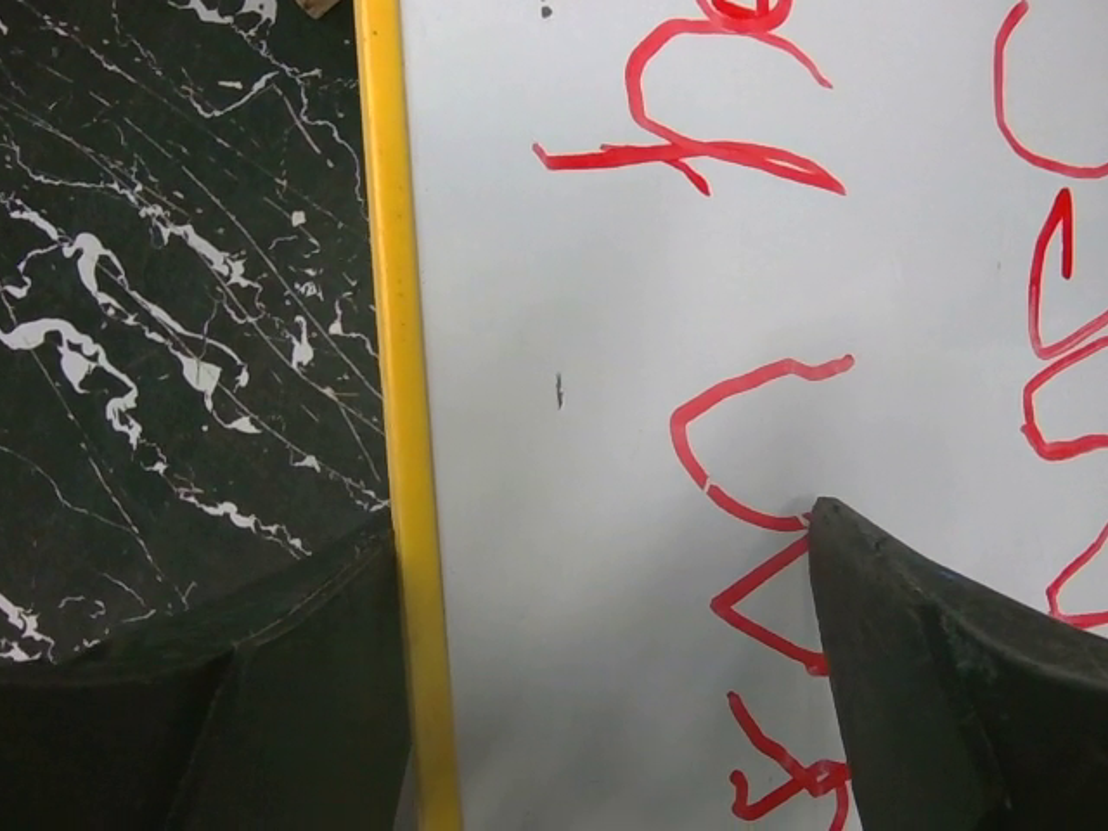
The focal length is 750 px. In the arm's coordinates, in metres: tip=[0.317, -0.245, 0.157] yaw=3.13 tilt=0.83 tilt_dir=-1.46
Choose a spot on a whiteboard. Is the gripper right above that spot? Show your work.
Whiteboard: at (837, 250)
Going straight down, the gripper lands at: (625, 511)
Offset right in the picture ~ 0.042 m
Offset up in the picture ~ 0.053 m
Picture right, in the arm's axes = (cos(yaw), sin(yaw)) = (cos(3.13), sin(3.13)) = (-1.000, 0.012)
Picture up, in the arm's axes = (-sin(yaw), cos(yaw)) = (-0.012, -1.000)
Move = offset right * picture right + offset up * picture up = 0.042 * (-1.000, 0.012) + 0.053 * (-0.012, -1.000) = (-0.043, -0.052) m
Target = tip + move = (0.317, -0.245) + (-0.043, -0.052) = (0.274, -0.297) m
Distance to move = sqrt((-0.043)**2 + (-0.052)**2) = 0.067 m
Lined up (within 0.02 m)? 0.067 >= 0.02, so no
